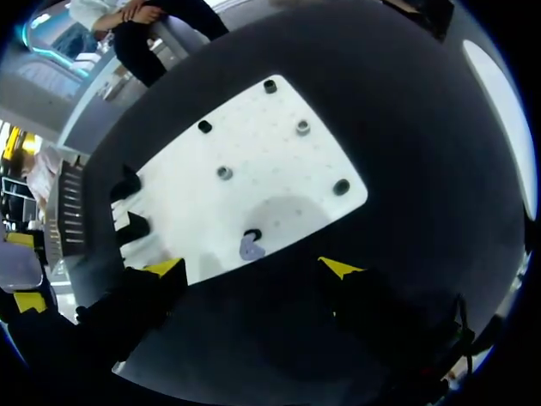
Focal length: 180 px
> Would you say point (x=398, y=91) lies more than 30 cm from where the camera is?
No.
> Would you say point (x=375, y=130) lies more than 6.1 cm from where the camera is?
Yes.
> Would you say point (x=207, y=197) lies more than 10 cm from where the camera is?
Yes.
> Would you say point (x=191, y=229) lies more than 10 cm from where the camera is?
Yes.
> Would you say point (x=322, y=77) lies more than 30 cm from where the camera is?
No.
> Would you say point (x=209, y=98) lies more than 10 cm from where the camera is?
Yes.
